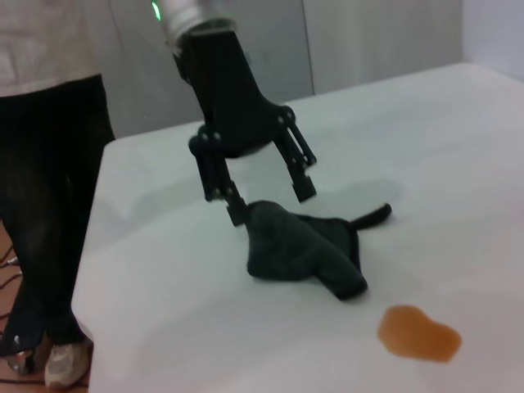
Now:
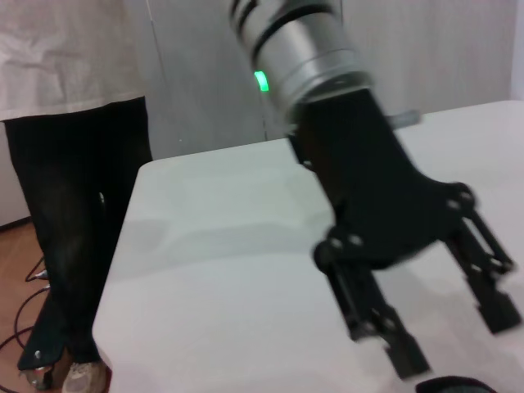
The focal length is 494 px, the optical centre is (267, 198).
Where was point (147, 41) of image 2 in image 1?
[98, 15]
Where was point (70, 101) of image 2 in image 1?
[22, 81]
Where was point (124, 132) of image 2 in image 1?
[83, 110]
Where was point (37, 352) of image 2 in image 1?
[16, 337]
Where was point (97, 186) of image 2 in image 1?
[60, 168]
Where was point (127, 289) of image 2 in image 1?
[100, 263]
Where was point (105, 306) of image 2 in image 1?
[80, 280]
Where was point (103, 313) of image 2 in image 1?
[79, 287]
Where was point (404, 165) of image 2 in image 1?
moved
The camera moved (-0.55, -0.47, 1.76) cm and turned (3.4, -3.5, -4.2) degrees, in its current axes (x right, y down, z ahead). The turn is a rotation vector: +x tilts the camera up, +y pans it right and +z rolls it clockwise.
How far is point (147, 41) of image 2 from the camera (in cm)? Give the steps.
Same point in image 1: (98, 15)
Lens distortion: small
Corrected for the turn = (98, 15) rotated by (-3.4, 3.5, 4.2) degrees = (146, 40)
Disparity in x = 146 − 147 = -1 px, too small to triangulate
Depth by eye ≈ 186.2 cm
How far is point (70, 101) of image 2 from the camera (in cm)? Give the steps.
Same point in image 1: (22, 81)
Lens distortion: small
Corrected for the turn = (22, 81) rotated by (-3.4, 3.5, 4.2) degrees = (69, 98)
Disparity in y = 98 − 101 = -3 px, too small to triangulate
Depth by eye ≈ 106.6 cm
